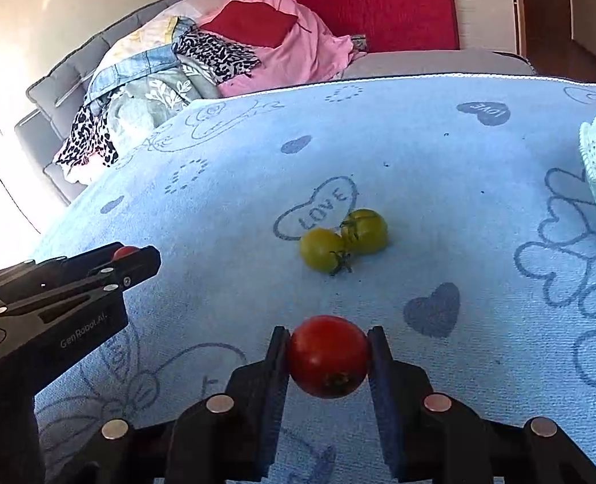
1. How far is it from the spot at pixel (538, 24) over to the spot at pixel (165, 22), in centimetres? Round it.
477 centimetres or so.
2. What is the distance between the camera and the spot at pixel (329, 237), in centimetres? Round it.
Close to 21 centimetres.
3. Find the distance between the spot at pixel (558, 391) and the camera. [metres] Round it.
The spot at pixel (558, 391) sits about 0.12 metres away.
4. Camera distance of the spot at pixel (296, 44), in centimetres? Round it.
I'd estimate 159 centimetres.
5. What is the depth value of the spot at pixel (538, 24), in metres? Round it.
Around 3.28 metres.
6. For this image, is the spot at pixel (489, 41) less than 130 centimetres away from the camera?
no
